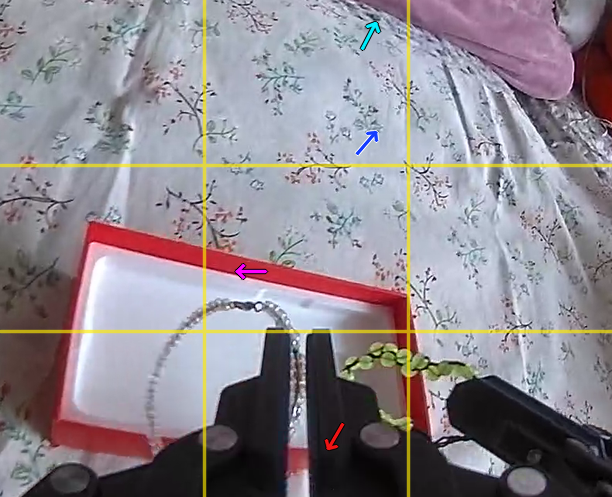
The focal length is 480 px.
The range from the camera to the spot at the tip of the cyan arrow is 50 centimeters.
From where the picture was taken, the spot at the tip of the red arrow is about 8 centimeters away.
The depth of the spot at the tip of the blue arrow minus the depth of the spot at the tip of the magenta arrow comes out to 16 centimeters.
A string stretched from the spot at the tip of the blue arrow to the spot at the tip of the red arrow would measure 35 centimeters.
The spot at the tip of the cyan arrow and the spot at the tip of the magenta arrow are 39 centimeters apart.
